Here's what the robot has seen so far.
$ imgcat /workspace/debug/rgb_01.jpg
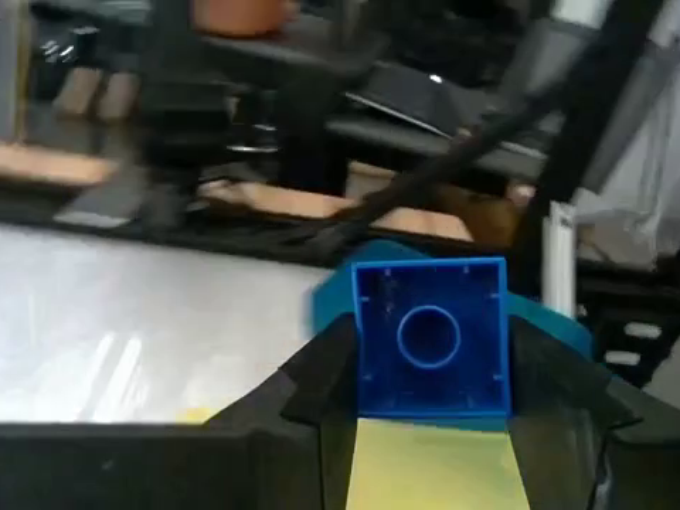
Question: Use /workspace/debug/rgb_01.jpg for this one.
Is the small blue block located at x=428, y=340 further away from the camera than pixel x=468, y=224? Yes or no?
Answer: no

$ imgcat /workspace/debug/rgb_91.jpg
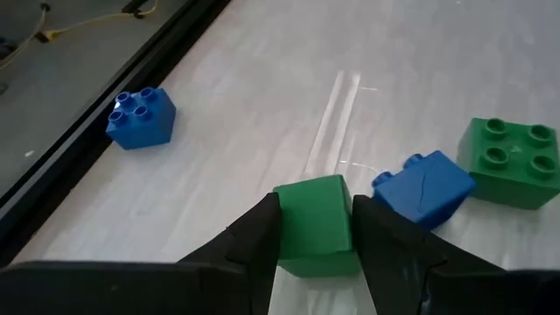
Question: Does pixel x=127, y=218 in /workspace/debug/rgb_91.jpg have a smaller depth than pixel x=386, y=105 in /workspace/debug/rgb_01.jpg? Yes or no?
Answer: yes

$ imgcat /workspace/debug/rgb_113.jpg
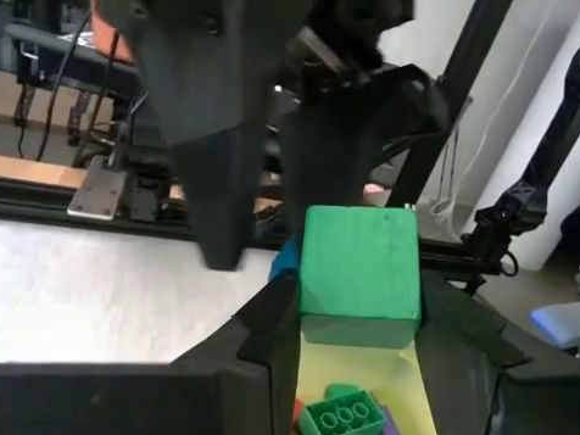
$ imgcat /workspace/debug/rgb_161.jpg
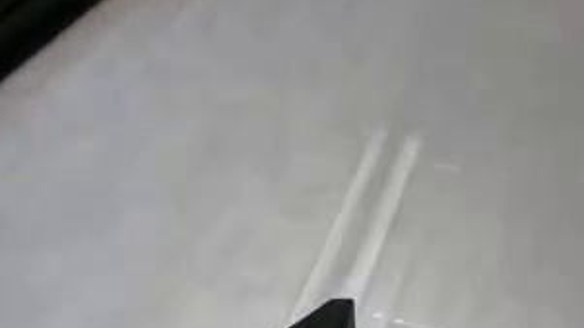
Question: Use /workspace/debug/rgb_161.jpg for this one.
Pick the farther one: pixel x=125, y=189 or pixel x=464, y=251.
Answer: pixel x=125, y=189

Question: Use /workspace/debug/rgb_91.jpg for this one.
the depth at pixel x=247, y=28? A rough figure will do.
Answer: 0.23 m

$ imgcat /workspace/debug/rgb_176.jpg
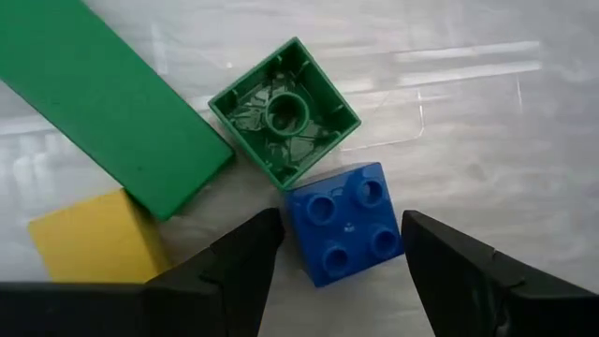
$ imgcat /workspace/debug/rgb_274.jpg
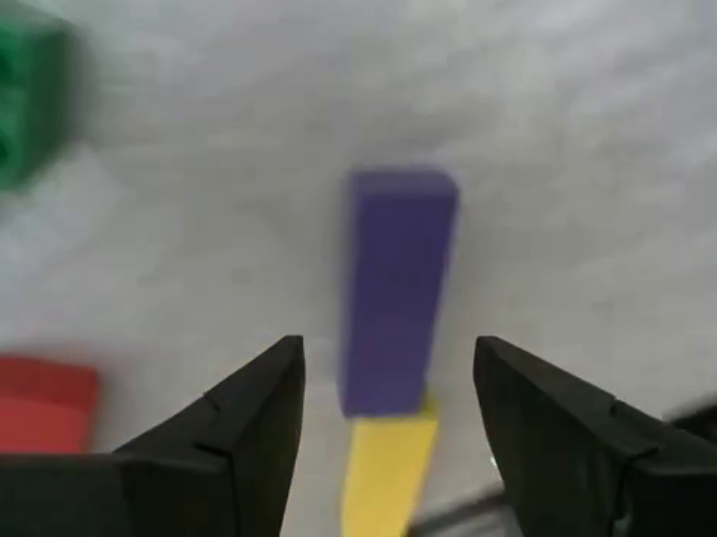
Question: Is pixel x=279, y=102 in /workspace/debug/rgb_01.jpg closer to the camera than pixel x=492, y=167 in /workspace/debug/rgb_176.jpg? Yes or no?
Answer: no

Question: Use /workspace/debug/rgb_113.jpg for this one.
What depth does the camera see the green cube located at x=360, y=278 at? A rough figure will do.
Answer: 0.10 m

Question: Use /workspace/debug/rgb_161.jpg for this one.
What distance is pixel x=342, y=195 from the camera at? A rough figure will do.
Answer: 0.27 m

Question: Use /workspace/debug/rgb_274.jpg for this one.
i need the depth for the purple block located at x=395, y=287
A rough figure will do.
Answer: 0.13 m

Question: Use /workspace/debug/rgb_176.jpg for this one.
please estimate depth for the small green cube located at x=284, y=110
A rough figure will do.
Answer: 0.10 m

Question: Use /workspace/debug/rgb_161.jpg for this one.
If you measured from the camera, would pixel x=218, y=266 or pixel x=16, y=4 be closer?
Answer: pixel x=218, y=266

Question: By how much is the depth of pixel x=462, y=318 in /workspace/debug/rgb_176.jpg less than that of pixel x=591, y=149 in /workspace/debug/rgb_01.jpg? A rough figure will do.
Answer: 0.38 m

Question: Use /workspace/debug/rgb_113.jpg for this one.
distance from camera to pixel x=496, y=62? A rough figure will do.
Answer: 2.40 m

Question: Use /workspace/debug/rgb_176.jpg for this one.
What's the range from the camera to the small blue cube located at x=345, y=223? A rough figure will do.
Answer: 0.09 m

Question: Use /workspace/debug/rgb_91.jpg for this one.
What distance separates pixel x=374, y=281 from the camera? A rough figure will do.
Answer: 0.08 m

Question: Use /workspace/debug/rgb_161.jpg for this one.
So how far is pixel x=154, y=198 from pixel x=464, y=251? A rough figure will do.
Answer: 0.13 m

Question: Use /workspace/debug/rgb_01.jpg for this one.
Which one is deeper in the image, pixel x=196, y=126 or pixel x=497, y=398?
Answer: pixel x=196, y=126

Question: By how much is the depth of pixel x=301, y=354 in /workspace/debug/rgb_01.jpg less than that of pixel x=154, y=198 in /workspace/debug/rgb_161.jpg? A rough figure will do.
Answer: 0.19 m

